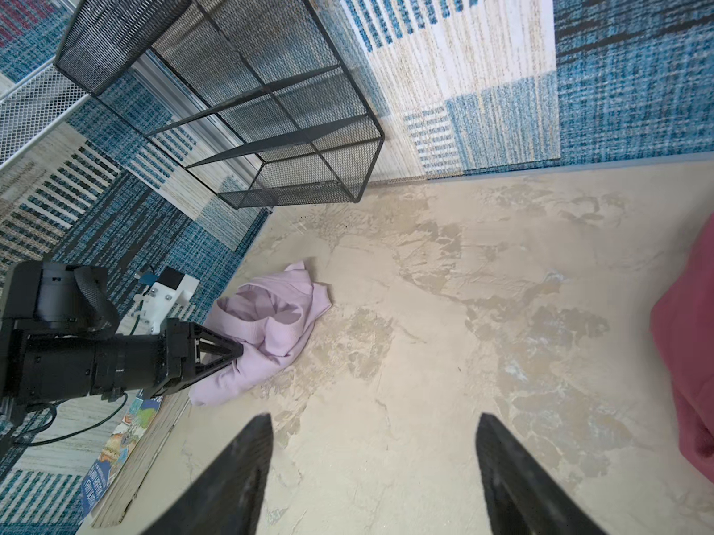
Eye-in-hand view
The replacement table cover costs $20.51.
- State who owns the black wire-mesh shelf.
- I can't tell who owns the shelf from a photo.
- Estimate depth: the point at 214,124. (Unit: centimetres)
- 62.1 centimetres
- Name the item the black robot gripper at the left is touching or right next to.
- the pale lilac cloth
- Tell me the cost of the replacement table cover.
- $20.51
- Compare the depth of the cloth at 275,319 and the point at 501,339; which is closer to the camera?
- the point at 501,339
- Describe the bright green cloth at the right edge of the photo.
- The cloth at the right edge is a deep pinkish red, not bright green.
